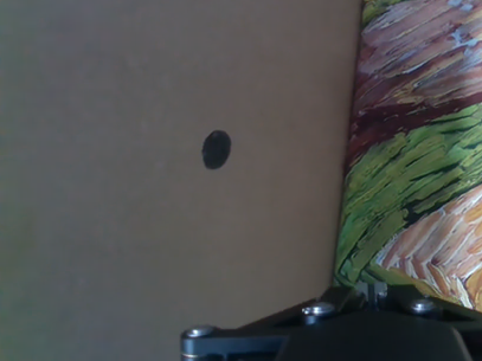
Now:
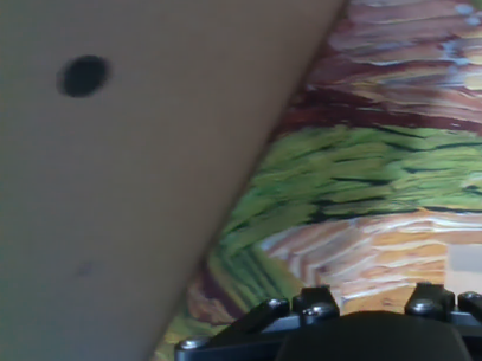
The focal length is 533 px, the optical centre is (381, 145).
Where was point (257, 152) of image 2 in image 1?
[338, 185]
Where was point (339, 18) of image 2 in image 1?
[360, 48]
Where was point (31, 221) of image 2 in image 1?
[209, 292]
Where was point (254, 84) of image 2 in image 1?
[321, 124]
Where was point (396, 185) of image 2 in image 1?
[464, 164]
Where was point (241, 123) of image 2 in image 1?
[321, 162]
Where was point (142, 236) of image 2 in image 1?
[283, 286]
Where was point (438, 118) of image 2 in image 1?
[475, 95]
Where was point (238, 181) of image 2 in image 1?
[333, 217]
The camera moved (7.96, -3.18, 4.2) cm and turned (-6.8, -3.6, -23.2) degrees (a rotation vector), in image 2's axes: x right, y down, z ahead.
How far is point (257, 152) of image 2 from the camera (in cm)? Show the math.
In image 1: (338, 185)
Lens distortion: small
With the camera's turn undone = (338, 185) rotated by (6.8, 3.6, 23.2) degrees = (371, 110)
Shift in x = 371 − 257 = 114 px
Pixels from centre = 371 − 381 = -10 px
Depth = (focal length × move right − pixels from centre × move ahead) ÷ shift = (533 × 7.96 − (-10) × 4.2) ÷ 114 = (4242.68 − (-42)) ÷ 114 = 4284.68 ÷ 114 = 37.6 cm
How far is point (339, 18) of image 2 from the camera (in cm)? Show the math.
In image 1: (360, 48)
Lens distortion: small
With the camera's turn undone = (360, 48) rotated by (6.8, 3.6, 23.2) degrees = (447, -11)
Shift in x = 447 − 339 = 108 px
Pixels from centre = 447 − 381 = 66 px
Depth = (focal length × move right − pixels from centre × move ahead) ÷ shift = (533 × 7.96 − 66 × 4.2) ÷ 108 = (4242.68 − 277.2) ÷ 108 = 3965.48 ÷ 108 = 36.7 cm
